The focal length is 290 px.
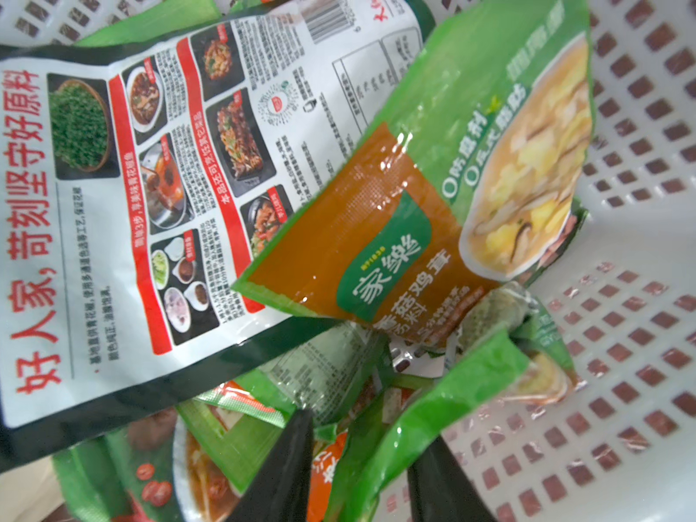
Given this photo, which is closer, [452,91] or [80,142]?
[452,91]

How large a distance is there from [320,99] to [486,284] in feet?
0.36

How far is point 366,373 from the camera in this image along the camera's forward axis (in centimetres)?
14.0

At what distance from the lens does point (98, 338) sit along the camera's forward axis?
12.1 cm

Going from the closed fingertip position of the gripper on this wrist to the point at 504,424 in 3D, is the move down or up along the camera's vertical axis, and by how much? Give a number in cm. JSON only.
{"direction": "down", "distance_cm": 2.3}

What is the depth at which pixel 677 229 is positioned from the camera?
0.12 metres

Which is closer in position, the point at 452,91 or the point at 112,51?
the point at 452,91

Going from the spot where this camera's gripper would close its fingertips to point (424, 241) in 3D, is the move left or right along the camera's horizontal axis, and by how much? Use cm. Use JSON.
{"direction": "right", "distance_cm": 2.4}

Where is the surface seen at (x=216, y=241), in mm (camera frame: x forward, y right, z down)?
(135, -59, -8)

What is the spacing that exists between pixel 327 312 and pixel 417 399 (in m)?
0.04

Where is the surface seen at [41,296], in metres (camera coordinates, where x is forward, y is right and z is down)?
(0.119, -0.119, 0.013)

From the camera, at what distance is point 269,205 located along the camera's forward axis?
133 millimetres

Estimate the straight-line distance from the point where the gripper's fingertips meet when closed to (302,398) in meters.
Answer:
0.04

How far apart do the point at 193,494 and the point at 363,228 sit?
0.11 meters

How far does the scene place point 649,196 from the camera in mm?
131

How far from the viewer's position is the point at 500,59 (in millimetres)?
84

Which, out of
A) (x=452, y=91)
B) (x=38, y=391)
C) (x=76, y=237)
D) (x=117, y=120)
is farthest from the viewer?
(x=117, y=120)

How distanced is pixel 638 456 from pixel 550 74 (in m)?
0.13

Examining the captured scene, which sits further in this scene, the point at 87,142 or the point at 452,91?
the point at 87,142

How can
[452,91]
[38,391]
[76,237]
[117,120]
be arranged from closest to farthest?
[452,91]
[38,391]
[76,237]
[117,120]

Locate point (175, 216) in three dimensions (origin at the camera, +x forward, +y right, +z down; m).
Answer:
(0.142, -0.081, -0.020)

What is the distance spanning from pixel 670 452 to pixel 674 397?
0.02 metres

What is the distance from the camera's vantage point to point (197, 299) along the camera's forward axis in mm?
128

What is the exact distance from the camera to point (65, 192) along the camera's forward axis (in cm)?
13.8

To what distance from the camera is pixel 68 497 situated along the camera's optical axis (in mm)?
108

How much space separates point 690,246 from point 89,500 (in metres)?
0.25

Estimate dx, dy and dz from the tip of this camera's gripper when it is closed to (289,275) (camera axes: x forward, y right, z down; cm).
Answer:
(-0.2, -2.3, -4.5)
